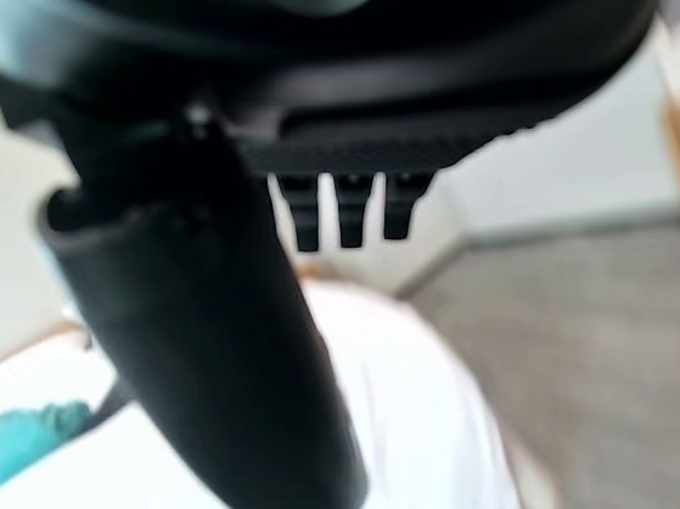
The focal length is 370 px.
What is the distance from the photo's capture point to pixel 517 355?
118.5cm

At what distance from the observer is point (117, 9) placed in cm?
4.6

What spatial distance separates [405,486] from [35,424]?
1.722 ft

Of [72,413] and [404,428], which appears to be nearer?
[404,428]

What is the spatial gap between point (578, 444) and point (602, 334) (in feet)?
1.30

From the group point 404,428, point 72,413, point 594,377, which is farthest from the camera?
point 594,377

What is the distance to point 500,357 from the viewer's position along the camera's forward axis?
122.0 centimetres

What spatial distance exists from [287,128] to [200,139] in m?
0.01

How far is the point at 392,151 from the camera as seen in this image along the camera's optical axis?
7.3cm

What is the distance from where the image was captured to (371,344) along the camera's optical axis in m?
0.47

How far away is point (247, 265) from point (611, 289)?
148.5 cm

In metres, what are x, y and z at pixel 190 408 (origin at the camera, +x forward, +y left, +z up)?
(0.073, 0.029, -0.030)

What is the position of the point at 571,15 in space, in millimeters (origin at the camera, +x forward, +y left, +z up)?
(48, -31, 32)

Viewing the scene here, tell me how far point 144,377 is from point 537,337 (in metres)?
1.37

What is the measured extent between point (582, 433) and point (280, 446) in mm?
1010

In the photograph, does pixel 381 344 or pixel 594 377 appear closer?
pixel 381 344

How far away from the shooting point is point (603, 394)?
87.9cm

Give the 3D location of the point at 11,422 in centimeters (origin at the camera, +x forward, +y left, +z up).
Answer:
(52.8, 46.7, -23.9)

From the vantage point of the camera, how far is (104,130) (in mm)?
58

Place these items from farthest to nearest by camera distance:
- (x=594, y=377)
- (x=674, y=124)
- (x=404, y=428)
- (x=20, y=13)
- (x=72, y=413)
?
(x=674, y=124)
(x=594, y=377)
(x=72, y=413)
(x=404, y=428)
(x=20, y=13)

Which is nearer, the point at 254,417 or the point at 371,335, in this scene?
the point at 254,417

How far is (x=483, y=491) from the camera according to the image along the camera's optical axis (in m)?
0.44

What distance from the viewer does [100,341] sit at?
0.07m
